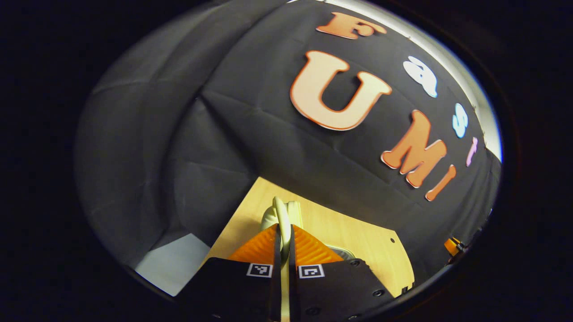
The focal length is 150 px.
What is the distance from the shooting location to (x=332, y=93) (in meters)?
0.454

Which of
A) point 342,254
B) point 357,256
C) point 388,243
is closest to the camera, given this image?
point 342,254

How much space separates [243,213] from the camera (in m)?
0.469

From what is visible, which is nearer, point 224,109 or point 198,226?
point 224,109

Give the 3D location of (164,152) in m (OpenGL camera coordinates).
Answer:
(-0.499, 0.052, -0.425)

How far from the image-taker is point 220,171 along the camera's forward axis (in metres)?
0.678

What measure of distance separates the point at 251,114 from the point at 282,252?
1.778 ft

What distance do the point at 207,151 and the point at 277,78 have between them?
0.481 meters

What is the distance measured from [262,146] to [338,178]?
38.0 cm

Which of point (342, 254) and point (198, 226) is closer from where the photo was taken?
point (342, 254)

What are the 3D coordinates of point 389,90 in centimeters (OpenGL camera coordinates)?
(41.3, 33.4, -38.8)

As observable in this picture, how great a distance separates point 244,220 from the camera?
443mm

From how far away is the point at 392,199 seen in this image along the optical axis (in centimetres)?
61.9

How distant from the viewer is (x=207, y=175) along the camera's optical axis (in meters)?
0.651

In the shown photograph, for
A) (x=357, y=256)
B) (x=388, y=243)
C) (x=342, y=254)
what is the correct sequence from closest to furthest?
(x=342, y=254) < (x=357, y=256) < (x=388, y=243)

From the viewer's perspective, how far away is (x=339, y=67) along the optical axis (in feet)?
1.309

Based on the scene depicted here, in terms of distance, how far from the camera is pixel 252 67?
43.2 cm

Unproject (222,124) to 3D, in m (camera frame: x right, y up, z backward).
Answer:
(-0.277, 0.190, -0.560)

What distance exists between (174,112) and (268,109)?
0.369 meters

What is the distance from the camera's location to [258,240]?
104 millimetres

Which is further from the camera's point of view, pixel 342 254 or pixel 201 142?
pixel 201 142

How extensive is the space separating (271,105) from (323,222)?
0.634 m

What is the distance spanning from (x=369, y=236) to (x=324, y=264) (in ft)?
2.751
